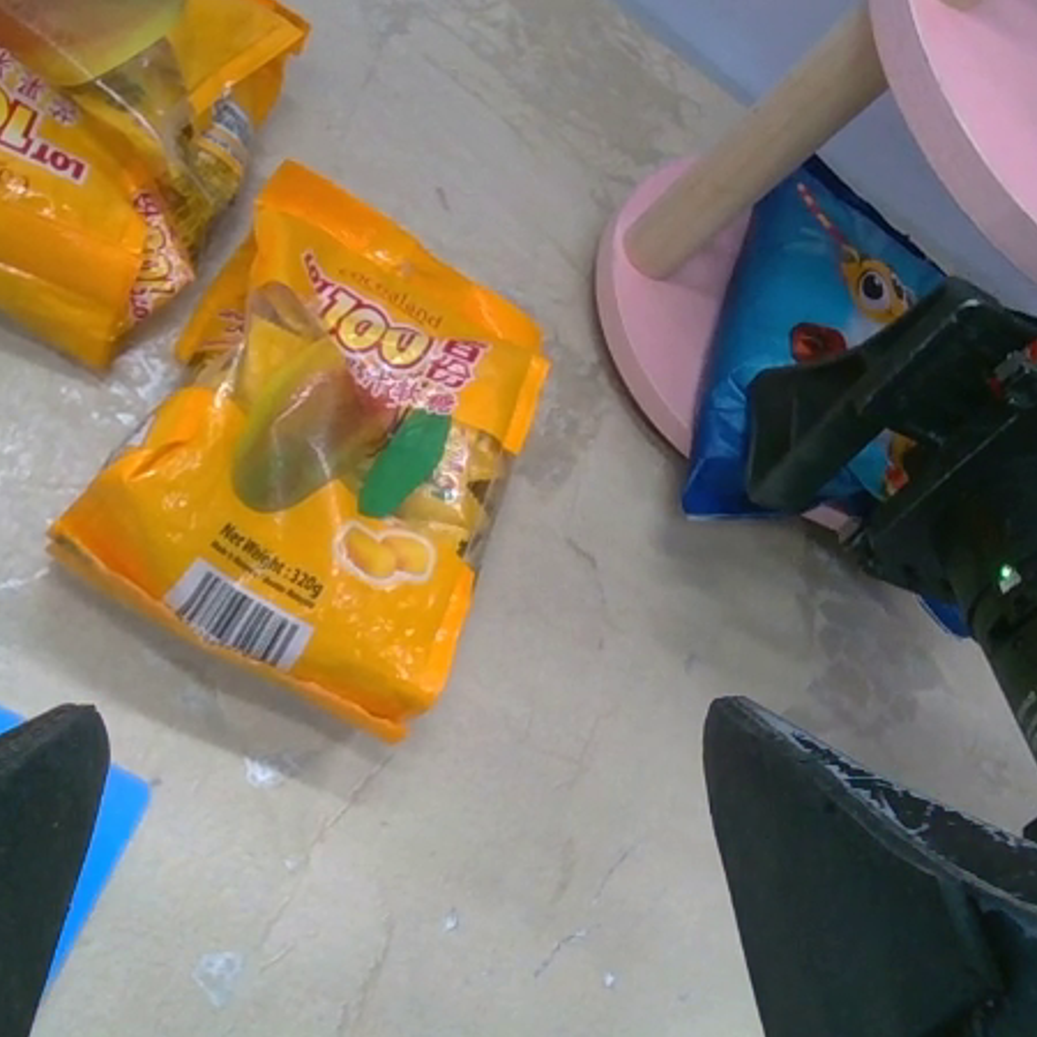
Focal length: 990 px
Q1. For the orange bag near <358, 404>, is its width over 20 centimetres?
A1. no

